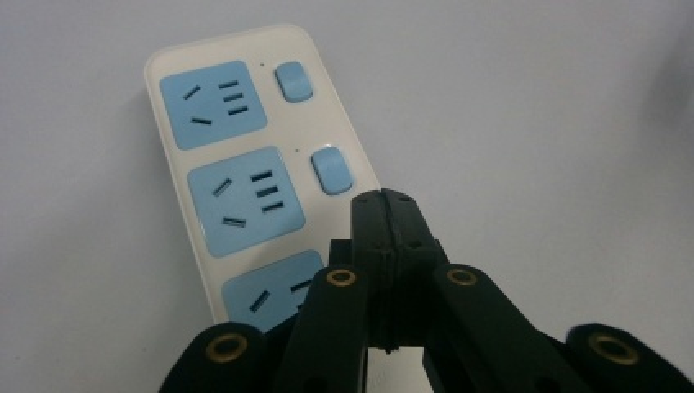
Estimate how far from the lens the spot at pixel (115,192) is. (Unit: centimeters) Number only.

15.0

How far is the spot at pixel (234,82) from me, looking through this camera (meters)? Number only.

0.143

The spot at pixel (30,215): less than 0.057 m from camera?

No

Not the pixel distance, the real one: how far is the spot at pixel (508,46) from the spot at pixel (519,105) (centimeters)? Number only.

4.0

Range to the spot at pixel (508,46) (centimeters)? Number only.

20.7

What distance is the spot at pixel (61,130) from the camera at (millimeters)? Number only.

156

